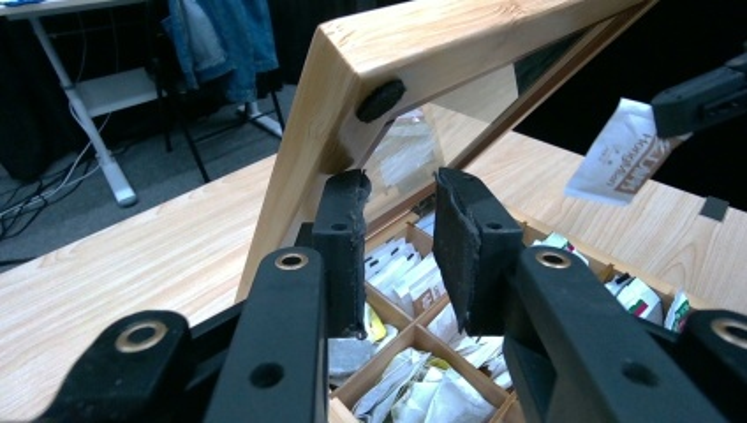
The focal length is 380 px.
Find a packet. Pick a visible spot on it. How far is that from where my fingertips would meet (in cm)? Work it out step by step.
Where the fingertips would meet: at (407, 218), depth ≈ 11.2 cm
Packet: at (626, 154), depth ≈ 23.3 cm
Forward = object depth - fingertip depth = 23.3 - 11.2 = 12.1 cm
Right of the fingertips ≈ 14.5 cm
Down from the fingertips ≈ -3.7 cm
Distance = √(forward² + right² + down²) = √(12.1² + 14.5² + (-3.7)²) = 19.2 cm
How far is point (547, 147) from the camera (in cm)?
57.4
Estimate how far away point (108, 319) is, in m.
0.337
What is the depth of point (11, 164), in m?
1.604
